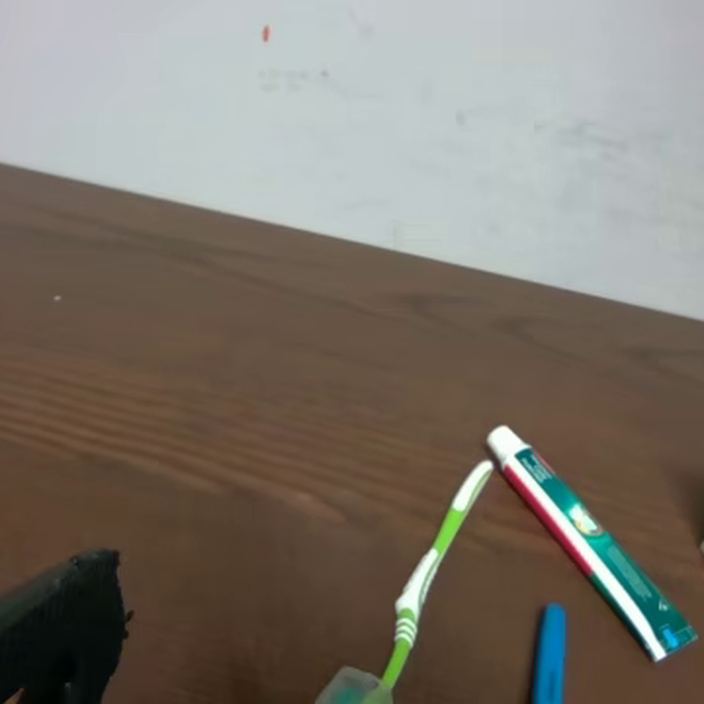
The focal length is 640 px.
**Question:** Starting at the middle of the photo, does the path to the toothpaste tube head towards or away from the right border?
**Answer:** Towards

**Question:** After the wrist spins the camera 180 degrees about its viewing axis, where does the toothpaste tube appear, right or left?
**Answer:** Left

